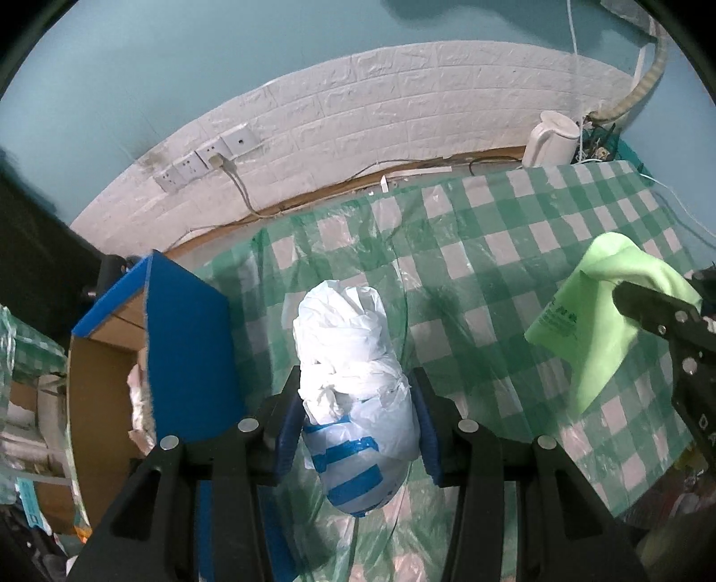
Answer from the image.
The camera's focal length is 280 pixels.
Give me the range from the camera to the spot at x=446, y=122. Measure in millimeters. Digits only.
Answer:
605
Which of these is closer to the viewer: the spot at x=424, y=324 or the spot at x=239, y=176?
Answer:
spot at x=424, y=324
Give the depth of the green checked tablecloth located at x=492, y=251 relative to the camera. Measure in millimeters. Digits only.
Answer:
246
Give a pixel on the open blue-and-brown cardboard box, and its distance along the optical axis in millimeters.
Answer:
x=179, y=340, 179 millimetres
